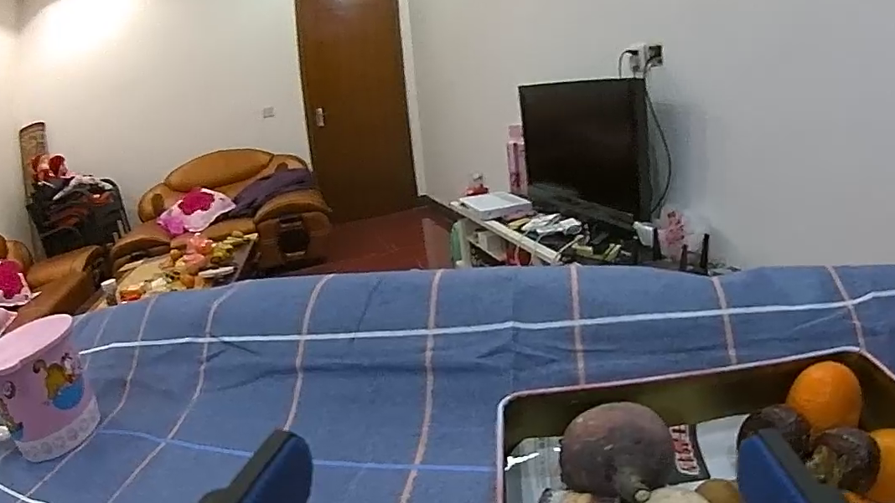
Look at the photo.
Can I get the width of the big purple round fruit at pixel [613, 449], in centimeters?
4.9 cm.
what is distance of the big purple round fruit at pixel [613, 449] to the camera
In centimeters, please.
20.1 cm.
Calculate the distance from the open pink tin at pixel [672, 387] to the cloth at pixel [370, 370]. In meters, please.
0.179 m.
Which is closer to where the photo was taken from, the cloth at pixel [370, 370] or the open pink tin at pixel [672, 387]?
The open pink tin.
